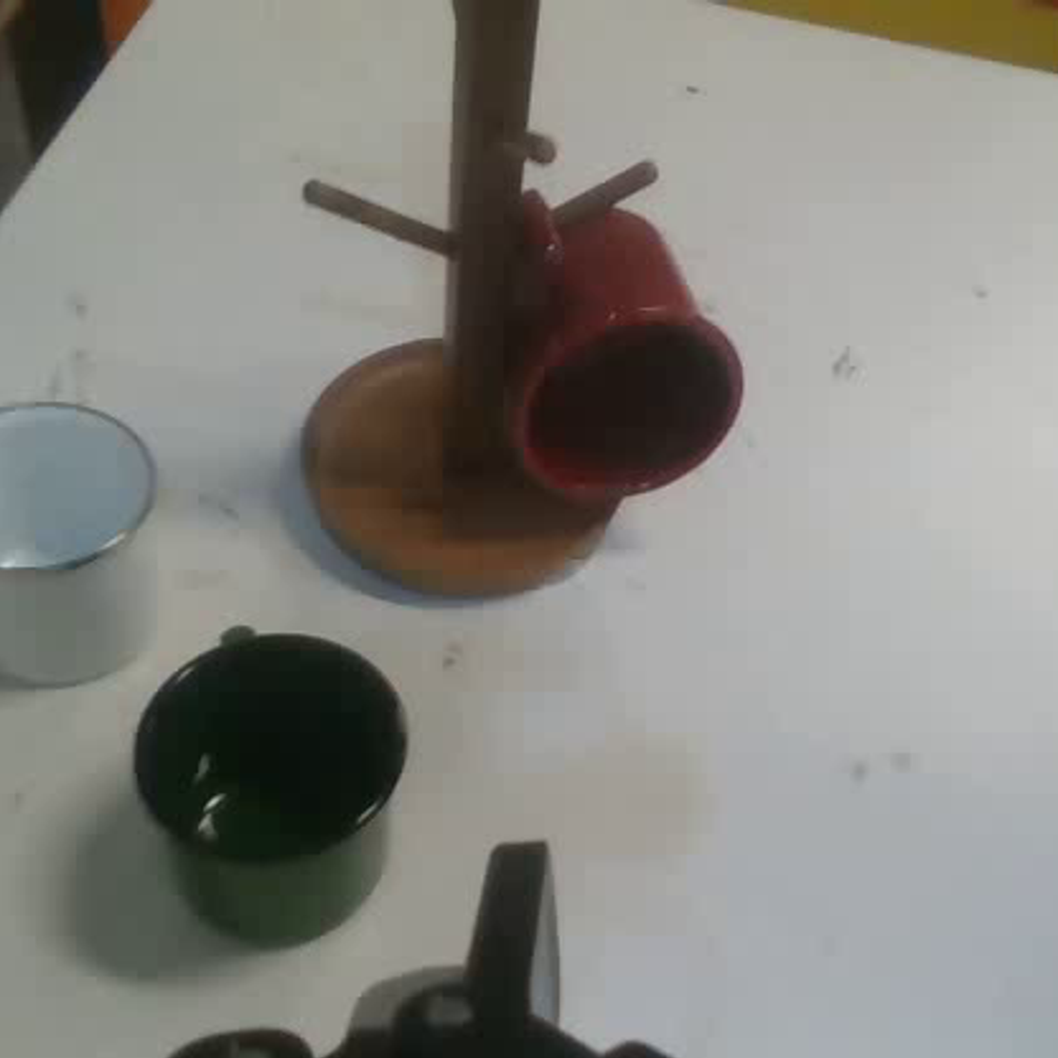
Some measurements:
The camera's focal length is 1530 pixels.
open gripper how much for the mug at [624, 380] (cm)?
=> 9.1 cm.
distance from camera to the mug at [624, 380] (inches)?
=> 26.8 in.
